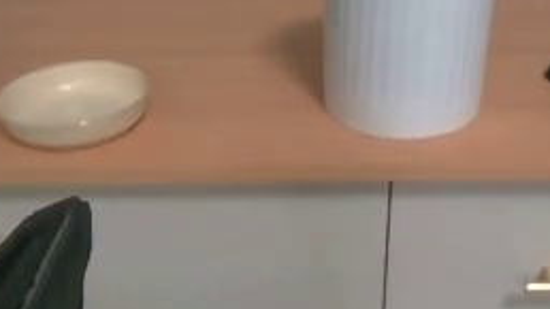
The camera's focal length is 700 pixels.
Q1. I'd like the distance from the camera to the shallow cream dish seen at (71, 101). Answer in centimetres.
A1. 67.3

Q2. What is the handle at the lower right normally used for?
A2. Pulling the cupboard or drawer open

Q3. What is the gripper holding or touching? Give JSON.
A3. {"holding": null, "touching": null}

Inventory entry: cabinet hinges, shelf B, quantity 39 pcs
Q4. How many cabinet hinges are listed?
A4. The entry lists 39 pcs of cabinet hinges.

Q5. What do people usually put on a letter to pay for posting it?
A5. A postage stamp

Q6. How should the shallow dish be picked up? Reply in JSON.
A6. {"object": "shallow dish", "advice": "Grip it gently by the rim and keep it level"}

Q7. Give the depth of the surface at (425, 135) relative to the camera. Answer in centimetres.
A7. 57.6

